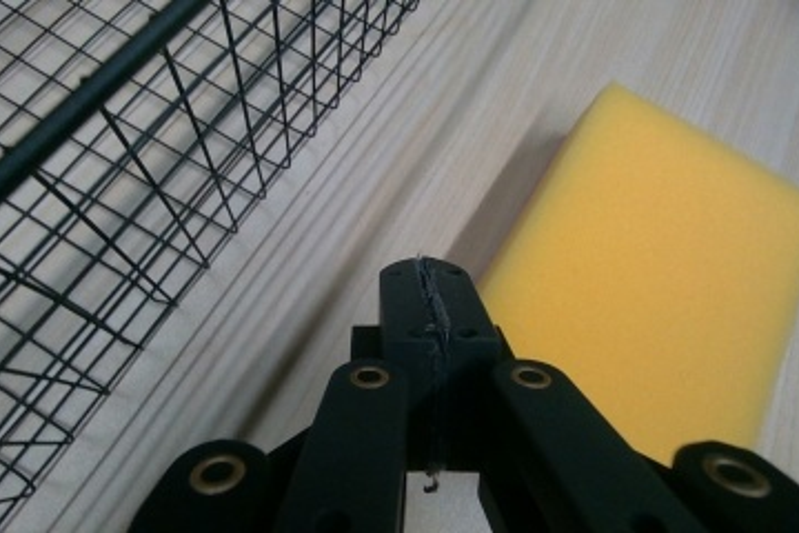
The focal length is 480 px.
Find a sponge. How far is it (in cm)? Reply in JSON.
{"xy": [653, 292], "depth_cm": 11.8}
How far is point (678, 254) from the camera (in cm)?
12.2
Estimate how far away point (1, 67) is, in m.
0.151
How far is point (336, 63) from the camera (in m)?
0.166
